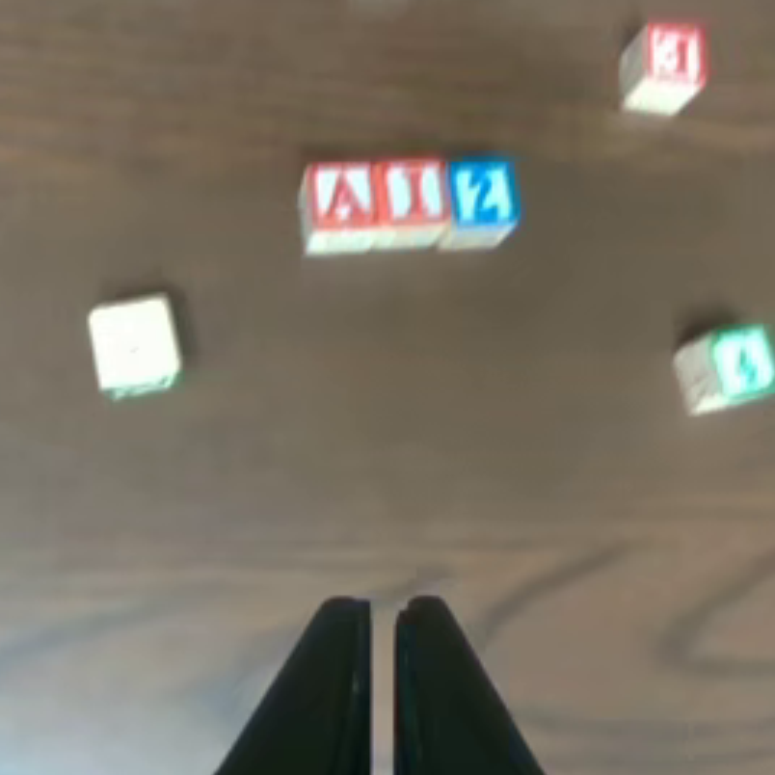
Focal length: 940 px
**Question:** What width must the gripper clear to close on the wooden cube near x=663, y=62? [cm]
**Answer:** roughly 4.0 cm

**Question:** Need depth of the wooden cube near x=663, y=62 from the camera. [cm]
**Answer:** I'd estimate 44.4 cm.

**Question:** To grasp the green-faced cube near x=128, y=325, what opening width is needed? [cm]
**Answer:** Approximately 3.1 cm.

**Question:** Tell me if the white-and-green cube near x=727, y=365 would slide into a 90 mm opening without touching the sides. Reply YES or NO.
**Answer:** YES.

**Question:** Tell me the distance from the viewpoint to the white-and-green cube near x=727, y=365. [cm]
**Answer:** The white-and-green cube near x=727, y=365 sits about 40.9 cm away.

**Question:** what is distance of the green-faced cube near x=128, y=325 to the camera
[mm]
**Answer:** Roughly 364 mm.

